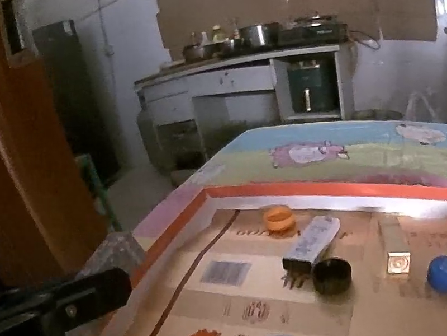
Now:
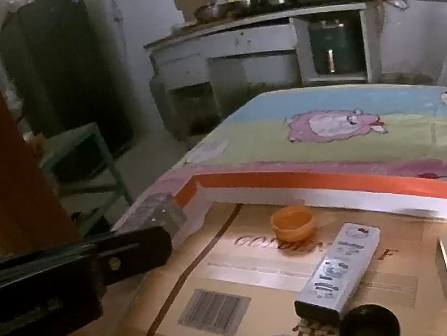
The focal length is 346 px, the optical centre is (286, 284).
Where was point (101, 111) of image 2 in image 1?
[94, 142]
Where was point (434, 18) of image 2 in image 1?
[403, 56]
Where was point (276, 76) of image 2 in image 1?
[256, 114]
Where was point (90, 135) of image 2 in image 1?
[86, 164]
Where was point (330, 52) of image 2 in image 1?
[307, 91]
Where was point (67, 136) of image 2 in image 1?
hidden
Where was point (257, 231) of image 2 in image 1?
[252, 226]
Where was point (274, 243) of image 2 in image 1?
[265, 233]
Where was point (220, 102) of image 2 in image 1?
[204, 138]
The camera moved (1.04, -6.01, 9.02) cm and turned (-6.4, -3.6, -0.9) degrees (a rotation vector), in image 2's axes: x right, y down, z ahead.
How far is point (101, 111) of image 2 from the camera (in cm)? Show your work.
In image 1: (94, 142)
Lens distortion: too large to triangulate
Estimated depth ≈ 213.2 cm
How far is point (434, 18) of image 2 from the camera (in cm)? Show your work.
In image 1: (403, 56)
Lens distortion: too large to triangulate
Estimated depth ≈ 129.1 cm
